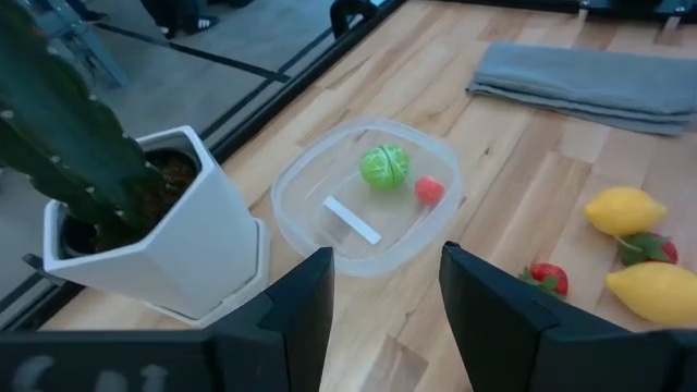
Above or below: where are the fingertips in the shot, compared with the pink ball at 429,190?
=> Below
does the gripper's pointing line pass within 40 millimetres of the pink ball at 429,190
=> Nope
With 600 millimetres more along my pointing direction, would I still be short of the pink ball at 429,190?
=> Nope
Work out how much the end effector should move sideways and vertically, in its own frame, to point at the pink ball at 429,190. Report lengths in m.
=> Right 0.066 metres / down 0.055 metres
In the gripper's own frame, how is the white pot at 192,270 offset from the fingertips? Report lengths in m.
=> Left 0.135 metres / down 0.090 metres / forward 0.142 metres
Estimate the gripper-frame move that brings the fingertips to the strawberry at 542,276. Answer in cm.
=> Right 13.9 centimetres / down 9.5 centimetres / forward 14.3 centimetres
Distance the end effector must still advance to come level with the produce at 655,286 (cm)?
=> 11.5 centimetres
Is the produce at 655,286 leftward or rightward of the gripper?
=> Right
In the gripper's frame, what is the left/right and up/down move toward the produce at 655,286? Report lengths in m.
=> Right 0.204 metres / down 0.087 metres
